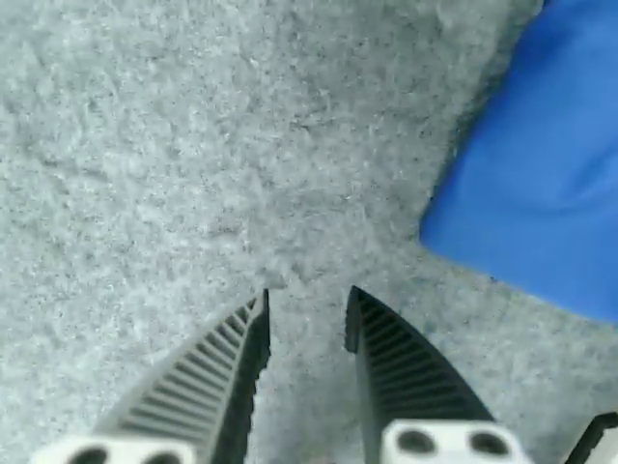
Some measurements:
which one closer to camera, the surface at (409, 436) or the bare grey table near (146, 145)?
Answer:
The surface at (409, 436)
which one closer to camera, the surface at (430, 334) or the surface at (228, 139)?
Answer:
The surface at (228, 139)
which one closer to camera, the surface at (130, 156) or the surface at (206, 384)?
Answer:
The surface at (206, 384)
